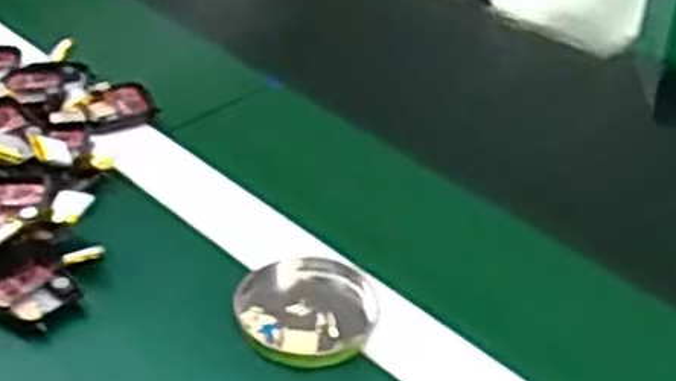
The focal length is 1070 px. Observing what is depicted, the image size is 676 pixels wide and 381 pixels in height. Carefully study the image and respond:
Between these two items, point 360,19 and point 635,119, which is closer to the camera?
point 360,19

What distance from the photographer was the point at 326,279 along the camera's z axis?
517 millimetres

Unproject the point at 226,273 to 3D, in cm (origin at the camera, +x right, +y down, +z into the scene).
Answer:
(-5.4, 4.0, 51.4)

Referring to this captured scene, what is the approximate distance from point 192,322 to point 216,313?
13 mm

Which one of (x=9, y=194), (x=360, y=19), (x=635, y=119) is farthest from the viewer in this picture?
(x=635, y=119)

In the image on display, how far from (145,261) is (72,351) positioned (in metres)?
0.06

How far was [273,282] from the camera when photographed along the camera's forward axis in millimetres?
514

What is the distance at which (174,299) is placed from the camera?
1.654ft

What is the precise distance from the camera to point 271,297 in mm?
507

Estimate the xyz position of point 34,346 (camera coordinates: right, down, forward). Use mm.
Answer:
(-139, 71, 478)

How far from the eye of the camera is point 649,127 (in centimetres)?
92.9

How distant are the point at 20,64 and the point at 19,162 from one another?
0.443 feet

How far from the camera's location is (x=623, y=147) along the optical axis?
94.6 cm

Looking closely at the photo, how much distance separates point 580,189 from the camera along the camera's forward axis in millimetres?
982

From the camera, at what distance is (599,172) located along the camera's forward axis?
969mm

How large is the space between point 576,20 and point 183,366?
48.2 centimetres

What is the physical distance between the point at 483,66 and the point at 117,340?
0.46m

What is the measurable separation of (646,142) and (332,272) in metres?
0.50

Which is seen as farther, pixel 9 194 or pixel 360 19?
pixel 360 19

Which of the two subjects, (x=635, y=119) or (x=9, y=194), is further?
(x=635, y=119)

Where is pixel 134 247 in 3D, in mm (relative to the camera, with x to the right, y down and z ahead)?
(-101, 28, 528)

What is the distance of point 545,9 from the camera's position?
81.8cm

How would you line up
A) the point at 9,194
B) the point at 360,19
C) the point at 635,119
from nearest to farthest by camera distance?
the point at 9,194, the point at 360,19, the point at 635,119
